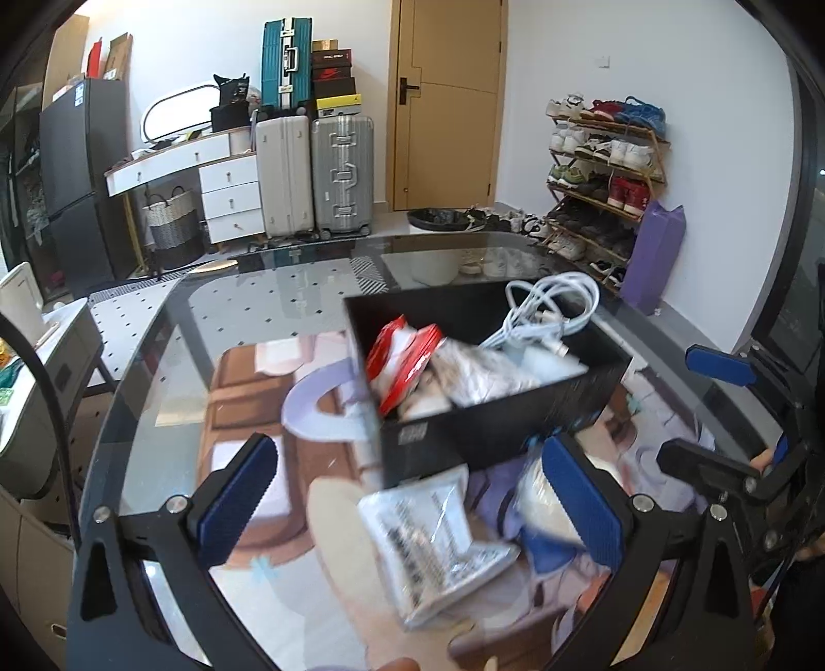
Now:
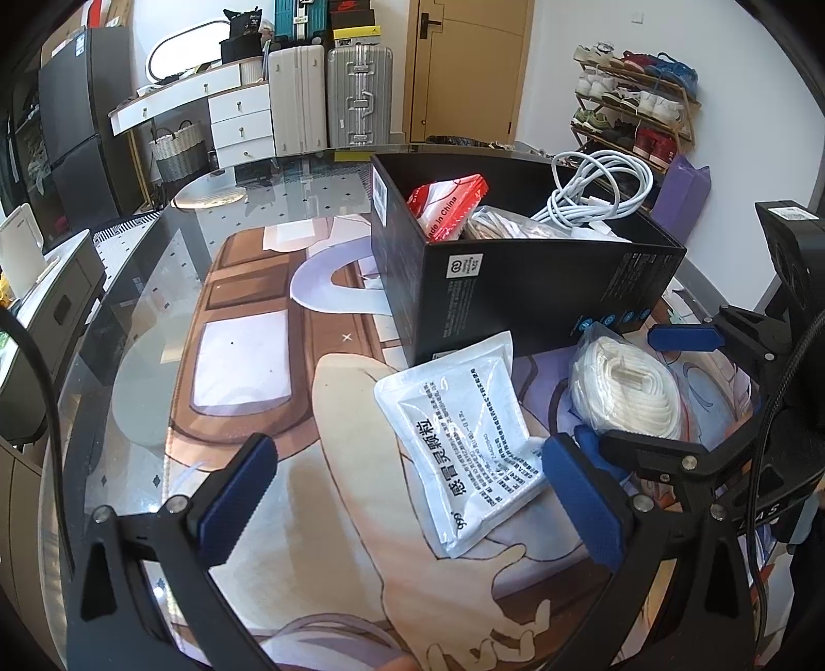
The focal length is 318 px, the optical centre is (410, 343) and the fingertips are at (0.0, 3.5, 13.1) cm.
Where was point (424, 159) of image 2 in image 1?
[391, 298]
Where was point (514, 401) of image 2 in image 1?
[461, 517]
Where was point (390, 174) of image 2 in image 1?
[356, 323]
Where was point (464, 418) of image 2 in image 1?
[425, 529]
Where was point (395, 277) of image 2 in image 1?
[367, 415]
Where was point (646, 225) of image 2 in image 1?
[596, 336]
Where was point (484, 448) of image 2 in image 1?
[440, 550]
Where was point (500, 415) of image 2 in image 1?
[452, 527]
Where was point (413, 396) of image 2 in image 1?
[386, 511]
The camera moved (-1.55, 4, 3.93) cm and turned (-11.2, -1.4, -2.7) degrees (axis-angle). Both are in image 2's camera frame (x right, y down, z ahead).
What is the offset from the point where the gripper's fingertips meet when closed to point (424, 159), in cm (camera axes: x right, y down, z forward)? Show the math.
Match in image 1: (391, 298)
Lens distortion: too large to triangulate
Depth by eye ≈ 17.8 cm
Right of the camera ≈ 0.9 cm
Down from the camera ≈ -11.7 cm
From the fingertips = (right, down, depth) - fingertips = (0.9, -11.7, 17.8) - (0.0, 3.5, 13.1) = (0.9, -15.2, 4.7) cm
Between the fingers? no
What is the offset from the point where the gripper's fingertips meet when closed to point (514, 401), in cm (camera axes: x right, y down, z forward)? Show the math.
Match in image 1: (461, 517)
Lens distortion: noticeable, but triangulation still works here
With the camera's turn undone = (461, 517) rotated by (11.2, 1.4, 2.7) degrees = (458, 446)
Shift in x = 458 - 514 = -56 px
Pixels from centre = 458 - 410 = 48 px
Depth = (focal length * move right - pixels from centre * move ahead) / shift = (318 * (-1.55) - 48 * 3.93) / (-56) = (-492.9 - 188.64) / (-56) = -681.54 / (-56) = 12.2 cm
Right of the camera ≈ 4.2 cm
Down from the camera ≈ 2.4 cm
From the fingertips = (right, down, depth) - fingertips = (4.2, 2.4, 12.2) - (0.0, 3.5, 13.1) = (4.2, -1.1, -0.9) cm
Between the fingers? maybe
